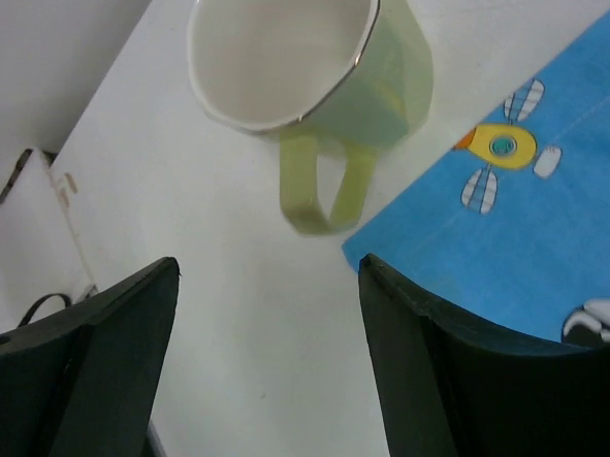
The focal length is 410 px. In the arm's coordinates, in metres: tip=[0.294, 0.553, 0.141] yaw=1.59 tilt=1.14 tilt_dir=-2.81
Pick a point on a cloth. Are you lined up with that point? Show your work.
Cloth: at (501, 230)
Spot straight below the gripper: (371, 270)
Error right in the image ≈ 0.068 m
Error up in the image ≈ 0.018 m
Image right, in the arm's axes = (cos(yaw), sin(yaw)) = (cos(1.59), sin(1.59)) = (-0.019, 1.000)
Image up, in the arm's axes = (-sin(yaw), cos(yaw)) = (-1.000, -0.019)
Move = error right × image right + error up × image up = 0.068 × (-0.019, 1.000) + 0.018 × (-1.000, -0.019) = (-0.019, 0.068) m
Goal = tip + move = (0.294, 0.553) + (-0.019, 0.068) = (0.275, 0.621) m
Length of the move = √((-0.019)² + 0.068²) = 0.071 m
Lined up (within 0.02 m)? 0.071 ≥ 0.02, so no
